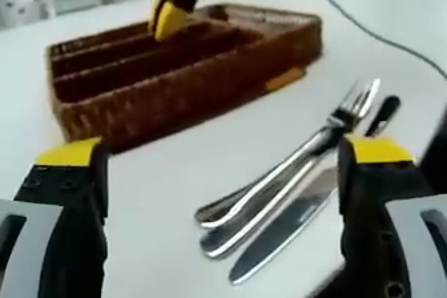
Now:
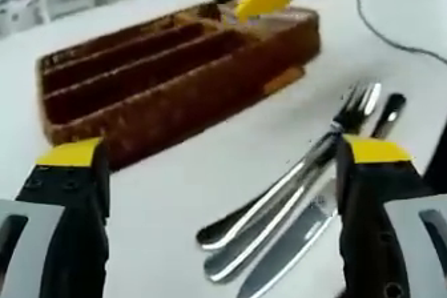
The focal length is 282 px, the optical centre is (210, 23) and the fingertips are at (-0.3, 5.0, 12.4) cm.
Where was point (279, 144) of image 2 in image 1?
[278, 135]
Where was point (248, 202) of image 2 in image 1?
[245, 186]
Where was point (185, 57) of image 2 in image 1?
[192, 51]
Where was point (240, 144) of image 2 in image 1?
[241, 132]
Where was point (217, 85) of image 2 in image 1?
[222, 78]
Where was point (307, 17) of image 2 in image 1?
[311, 22]
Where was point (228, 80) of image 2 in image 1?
[232, 74]
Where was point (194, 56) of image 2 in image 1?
[201, 50]
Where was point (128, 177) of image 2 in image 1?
[130, 160]
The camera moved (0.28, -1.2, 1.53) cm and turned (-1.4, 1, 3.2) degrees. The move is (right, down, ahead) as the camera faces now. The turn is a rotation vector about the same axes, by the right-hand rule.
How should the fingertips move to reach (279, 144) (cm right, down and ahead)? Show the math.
In image 1: (278, 135)
Lens distortion: too large to triangulate
Depth by eye ≈ 20.8 cm
Right of the camera ≈ 5.5 cm
Down from the camera ≈ 9.7 cm
Offset = (right, down, depth) - fingertips = (5.5, 9.7, 20.8) - (-0.3, 5.0, 12.4) = (5.8, 4.7, 8.4) cm
Between the fingers? no
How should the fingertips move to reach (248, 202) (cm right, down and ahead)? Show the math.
In image 1: (245, 186)
Lens distortion: too large to triangulate
Depth by eye ≈ 15.6 cm
Right of the camera ≈ 2.4 cm
Down from the camera ≈ 11.7 cm
Offset = (right, down, depth) - fingertips = (2.4, 11.7, 15.6) - (-0.3, 5.0, 12.4) = (2.7, 6.7, 3.2) cm
Between the fingers? no
